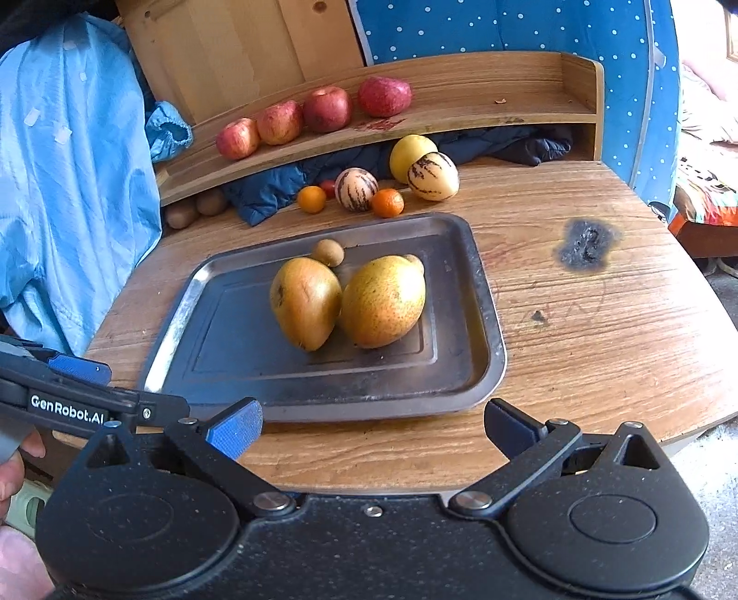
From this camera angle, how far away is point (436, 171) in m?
0.319

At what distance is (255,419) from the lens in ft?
0.384

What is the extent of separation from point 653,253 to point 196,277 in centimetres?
46.7

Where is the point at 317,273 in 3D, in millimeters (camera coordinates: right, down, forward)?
(-40, -33, 245)

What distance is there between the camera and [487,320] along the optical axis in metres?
0.221

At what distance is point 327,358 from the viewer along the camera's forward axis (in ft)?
0.813

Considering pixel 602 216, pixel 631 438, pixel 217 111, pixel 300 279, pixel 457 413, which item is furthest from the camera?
pixel 217 111

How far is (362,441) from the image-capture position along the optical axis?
0.199 meters

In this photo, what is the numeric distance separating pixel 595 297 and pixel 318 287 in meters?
0.208

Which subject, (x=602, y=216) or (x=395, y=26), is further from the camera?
(x=395, y=26)

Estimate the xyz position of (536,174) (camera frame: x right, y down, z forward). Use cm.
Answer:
(19.5, -17.1, 35.1)

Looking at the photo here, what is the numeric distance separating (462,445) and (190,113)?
0.598 metres

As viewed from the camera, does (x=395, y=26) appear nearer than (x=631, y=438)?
No

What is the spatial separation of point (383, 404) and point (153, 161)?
20.22 inches

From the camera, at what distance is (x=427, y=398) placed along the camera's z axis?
196 mm

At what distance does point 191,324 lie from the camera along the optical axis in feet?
1.033

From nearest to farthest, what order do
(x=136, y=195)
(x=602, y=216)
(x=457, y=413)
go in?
(x=457, y=413) < (x=602, y=216) < (x=136, y=195)

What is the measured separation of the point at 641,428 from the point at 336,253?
0.886ft

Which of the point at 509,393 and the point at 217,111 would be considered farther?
the point at 217,111

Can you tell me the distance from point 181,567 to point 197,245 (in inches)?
18.38

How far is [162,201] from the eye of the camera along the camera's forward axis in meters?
0.435

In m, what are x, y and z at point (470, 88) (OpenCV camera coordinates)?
(0.137, -0.321, 0.390)

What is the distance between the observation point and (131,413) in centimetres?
11.5
